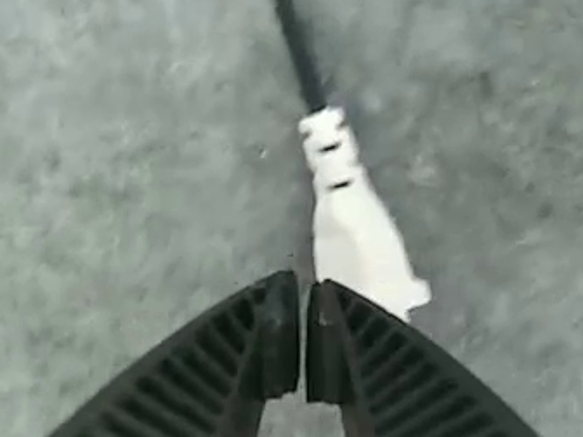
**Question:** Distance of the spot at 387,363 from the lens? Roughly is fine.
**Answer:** 108 mm.

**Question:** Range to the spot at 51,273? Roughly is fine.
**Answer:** About 151 mm from the camera.

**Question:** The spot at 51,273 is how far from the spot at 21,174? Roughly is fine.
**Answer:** approx 19 mm

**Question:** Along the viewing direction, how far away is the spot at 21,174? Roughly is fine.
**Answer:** 148 mm or so.

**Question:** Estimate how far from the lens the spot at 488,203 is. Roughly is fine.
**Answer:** 159 mm, roughly.

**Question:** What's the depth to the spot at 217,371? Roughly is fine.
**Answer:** Roughly 107 mm from the viewpoint.

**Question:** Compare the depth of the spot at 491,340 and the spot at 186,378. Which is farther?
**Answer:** I think the spot at 491,340.

